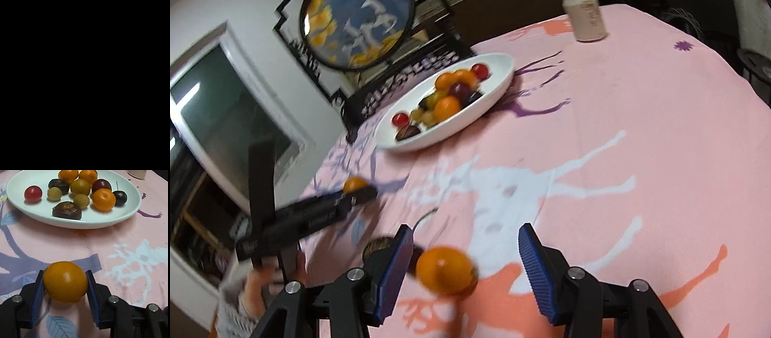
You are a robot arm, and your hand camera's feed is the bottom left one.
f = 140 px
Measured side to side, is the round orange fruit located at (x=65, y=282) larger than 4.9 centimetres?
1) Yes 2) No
2

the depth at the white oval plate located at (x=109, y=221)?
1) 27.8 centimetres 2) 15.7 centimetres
2

